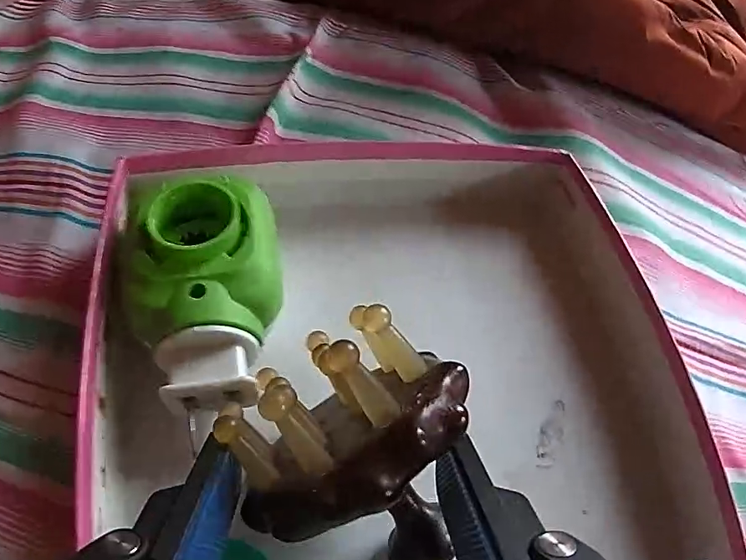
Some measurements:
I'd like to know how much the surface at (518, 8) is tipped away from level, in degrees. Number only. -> 84
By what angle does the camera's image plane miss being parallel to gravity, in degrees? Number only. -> 54
